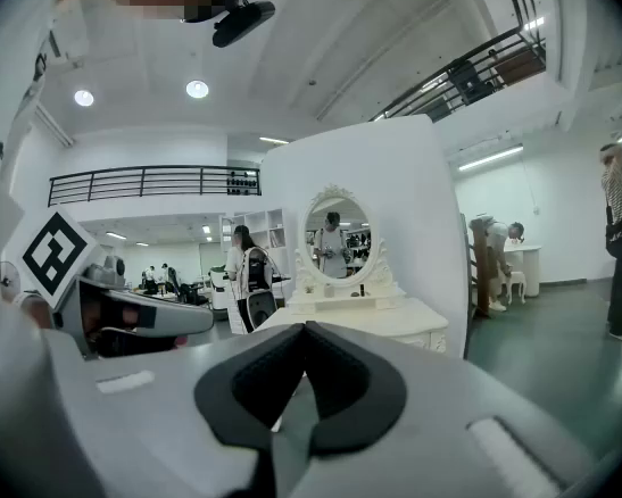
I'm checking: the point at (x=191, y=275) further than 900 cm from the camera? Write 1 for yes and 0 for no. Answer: 0
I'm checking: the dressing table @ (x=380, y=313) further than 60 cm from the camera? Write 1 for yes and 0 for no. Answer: 1
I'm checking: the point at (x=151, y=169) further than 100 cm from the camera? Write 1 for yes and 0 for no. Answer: 1
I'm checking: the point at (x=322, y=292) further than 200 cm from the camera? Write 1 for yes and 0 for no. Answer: 0
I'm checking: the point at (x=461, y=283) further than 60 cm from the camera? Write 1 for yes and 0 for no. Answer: 1
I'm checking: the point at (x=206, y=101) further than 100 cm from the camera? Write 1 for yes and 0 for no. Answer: 1
